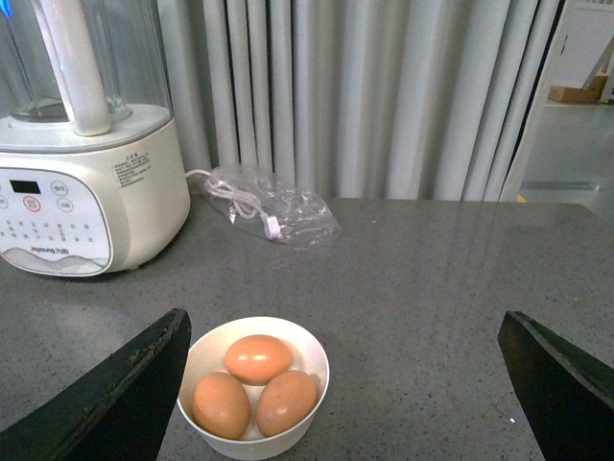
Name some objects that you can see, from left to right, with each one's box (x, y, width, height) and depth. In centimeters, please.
white kitchen appliance: [0, 0, 189, 277]; 38.4 cm
white curtain: [158, 0, 401, 200]; 62.2 cm
white bowl: [177, 317, 152, 143]; 32.1 cm
white power cord: [185, 169, 96, 71]; 59.2 cm
brown egg: [192, 372, 58, 68]; 27.5 cm
clear plastic bag: [204, 165, 137, 81]; 58.9 cm
brown egg: [224, 334, 69, 51]; 31.4 cm
brown egg: [256, 370, 63, 67]; 28.1 cm

